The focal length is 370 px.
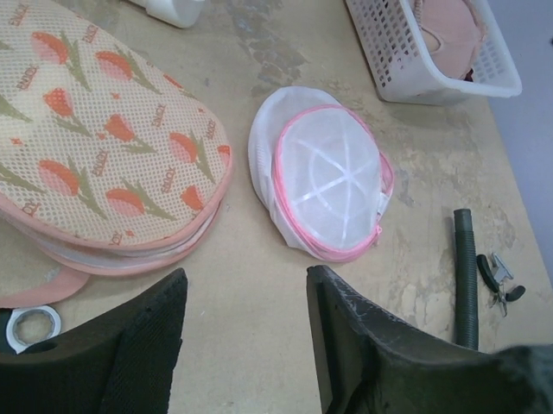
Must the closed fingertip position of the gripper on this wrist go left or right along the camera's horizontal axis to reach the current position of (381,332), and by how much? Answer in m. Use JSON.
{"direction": "right", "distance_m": 0.033}

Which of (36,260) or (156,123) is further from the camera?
(156,123)

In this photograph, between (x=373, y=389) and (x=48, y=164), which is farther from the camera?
(x=48, y=164)

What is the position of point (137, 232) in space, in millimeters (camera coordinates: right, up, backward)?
(-101, -18, -267)

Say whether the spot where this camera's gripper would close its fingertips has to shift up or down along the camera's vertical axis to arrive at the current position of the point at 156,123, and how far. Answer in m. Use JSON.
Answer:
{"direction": "up", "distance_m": 0.094}

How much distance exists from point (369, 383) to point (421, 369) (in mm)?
29

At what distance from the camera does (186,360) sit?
290mm

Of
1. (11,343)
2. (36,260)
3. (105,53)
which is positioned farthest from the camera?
(105,53)

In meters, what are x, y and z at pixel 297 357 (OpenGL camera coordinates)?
(0.020, -0.141, -0.344)

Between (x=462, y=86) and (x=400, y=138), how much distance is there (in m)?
0.106

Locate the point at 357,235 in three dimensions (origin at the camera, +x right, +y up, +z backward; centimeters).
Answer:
(8.4, -3.0, -38.9)

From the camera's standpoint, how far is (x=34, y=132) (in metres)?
0.244

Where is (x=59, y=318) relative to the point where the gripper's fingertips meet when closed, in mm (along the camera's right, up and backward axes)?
(-136, -49, -96)

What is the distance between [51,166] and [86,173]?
23 millimetres

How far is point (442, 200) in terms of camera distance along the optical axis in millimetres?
555

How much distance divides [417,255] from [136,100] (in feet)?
1.251

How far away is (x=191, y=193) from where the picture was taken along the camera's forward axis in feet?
1.003

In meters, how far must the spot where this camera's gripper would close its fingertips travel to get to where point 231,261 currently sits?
0.194

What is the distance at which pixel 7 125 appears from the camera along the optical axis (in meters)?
0.236

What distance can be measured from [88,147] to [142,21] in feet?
0.555

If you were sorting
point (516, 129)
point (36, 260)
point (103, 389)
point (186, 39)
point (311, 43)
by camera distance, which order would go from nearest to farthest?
point (103, 389), point (36, 260), point (186, 39), point (311, 43), point (516, 129)

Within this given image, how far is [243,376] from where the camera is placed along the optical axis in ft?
1.020

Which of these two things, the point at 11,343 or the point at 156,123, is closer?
the point at 11,343

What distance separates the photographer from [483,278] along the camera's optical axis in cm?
54.9

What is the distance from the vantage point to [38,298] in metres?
0.242

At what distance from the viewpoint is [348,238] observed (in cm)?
38.0

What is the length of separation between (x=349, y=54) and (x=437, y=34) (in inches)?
4.66
